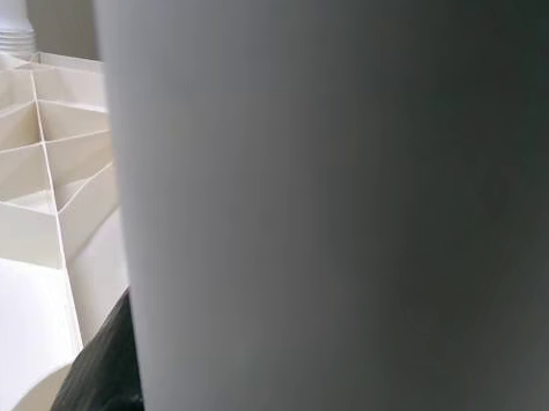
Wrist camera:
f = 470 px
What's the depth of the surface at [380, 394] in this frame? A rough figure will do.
6 centimeters
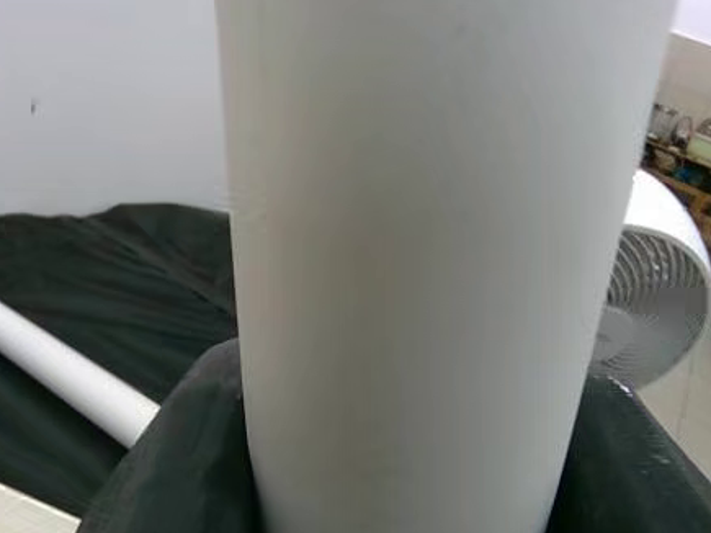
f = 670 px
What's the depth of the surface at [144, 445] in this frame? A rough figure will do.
6 centimeters
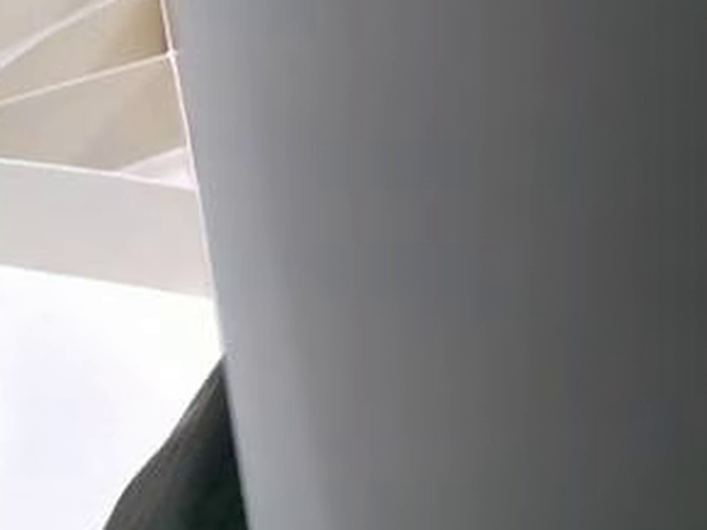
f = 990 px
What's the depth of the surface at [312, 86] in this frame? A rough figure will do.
6 centimeters
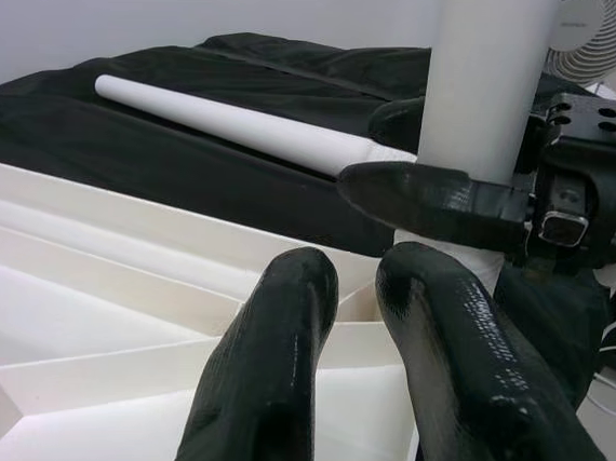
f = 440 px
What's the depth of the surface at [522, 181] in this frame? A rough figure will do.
16 centimeters
